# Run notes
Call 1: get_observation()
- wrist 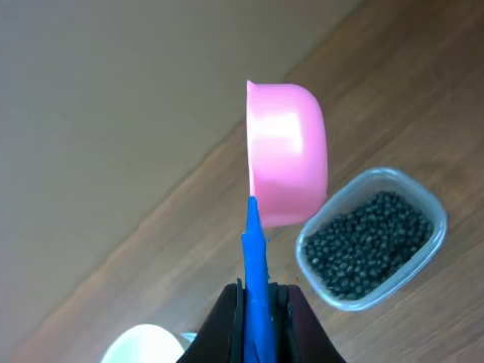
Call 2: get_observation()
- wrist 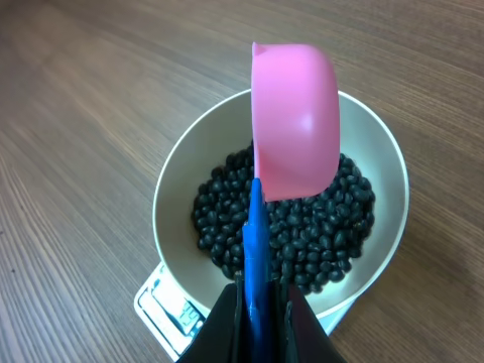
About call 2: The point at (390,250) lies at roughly 6.6 in from the camera.
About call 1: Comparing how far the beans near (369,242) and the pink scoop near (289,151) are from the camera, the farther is the beans.
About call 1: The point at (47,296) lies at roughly 27.1 in from the camera.
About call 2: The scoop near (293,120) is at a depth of 4.9 in.
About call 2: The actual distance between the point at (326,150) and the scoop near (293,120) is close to 0.7 in.
